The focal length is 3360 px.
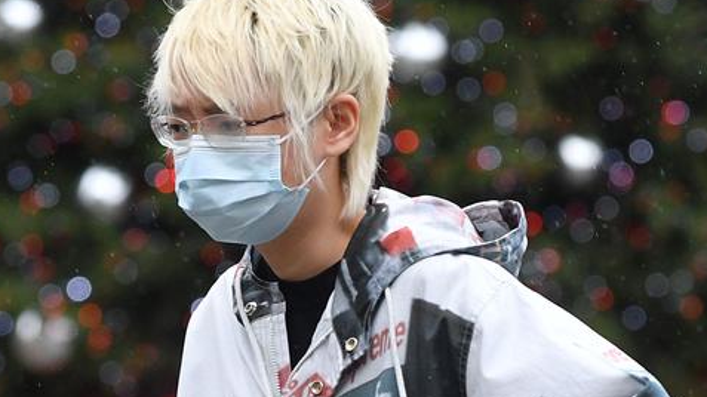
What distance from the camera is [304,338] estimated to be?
17.0 ft

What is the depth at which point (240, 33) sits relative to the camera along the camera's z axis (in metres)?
5.03

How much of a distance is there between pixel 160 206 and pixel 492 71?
1.27 meters

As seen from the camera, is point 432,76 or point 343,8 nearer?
point 343,8

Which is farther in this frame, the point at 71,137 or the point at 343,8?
the point at 71,137

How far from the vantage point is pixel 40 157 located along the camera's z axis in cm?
1193

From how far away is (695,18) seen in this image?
1176 cm

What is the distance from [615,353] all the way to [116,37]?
24.2 ft

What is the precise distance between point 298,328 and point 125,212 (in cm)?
673

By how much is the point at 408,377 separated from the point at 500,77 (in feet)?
22.7

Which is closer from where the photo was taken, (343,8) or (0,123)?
(343,8)

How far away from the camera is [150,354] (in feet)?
40.5

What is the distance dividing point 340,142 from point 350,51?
14 centimetres

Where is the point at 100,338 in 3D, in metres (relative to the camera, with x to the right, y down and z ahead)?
(-0.91, 0.50, 12.05)

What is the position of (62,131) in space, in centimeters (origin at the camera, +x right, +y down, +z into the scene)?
(-103, -24, 1185)

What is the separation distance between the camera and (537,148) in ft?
38.0

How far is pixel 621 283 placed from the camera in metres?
12.4

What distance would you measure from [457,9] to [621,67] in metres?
0.70

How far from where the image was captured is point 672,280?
1235 cm

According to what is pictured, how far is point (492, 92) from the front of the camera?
1164 centimetres

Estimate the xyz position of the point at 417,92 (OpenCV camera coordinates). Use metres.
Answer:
(0.22, -0.37, 11.67)
